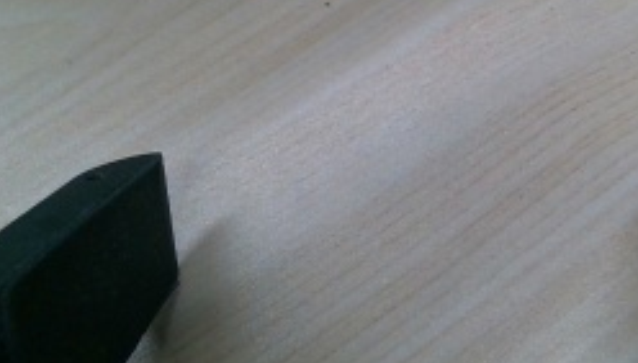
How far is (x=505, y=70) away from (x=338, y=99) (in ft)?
0.132

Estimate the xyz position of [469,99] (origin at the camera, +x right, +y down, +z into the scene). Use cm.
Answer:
(3.5, -1.9, 12.5)

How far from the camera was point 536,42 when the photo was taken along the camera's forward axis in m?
0.128

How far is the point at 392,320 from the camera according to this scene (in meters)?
0.108

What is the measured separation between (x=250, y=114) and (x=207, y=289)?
0.150 feet

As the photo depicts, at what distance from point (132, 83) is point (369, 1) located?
0.062m

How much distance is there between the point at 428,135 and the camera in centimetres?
12.3

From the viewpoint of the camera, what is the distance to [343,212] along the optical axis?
11.8 cm

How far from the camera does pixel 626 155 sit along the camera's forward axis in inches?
4.46

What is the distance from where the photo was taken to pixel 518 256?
0.109m

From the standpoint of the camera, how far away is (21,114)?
0.142m

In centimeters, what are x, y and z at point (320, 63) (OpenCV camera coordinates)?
(0.1, -2.9, 13.5)

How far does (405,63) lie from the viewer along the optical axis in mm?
132

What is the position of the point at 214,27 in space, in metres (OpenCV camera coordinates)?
(-0.026, -0.039, 0.144)

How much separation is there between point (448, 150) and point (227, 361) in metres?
0.061

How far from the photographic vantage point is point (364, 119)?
12.7 centimetres

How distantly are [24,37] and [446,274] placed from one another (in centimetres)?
12.3
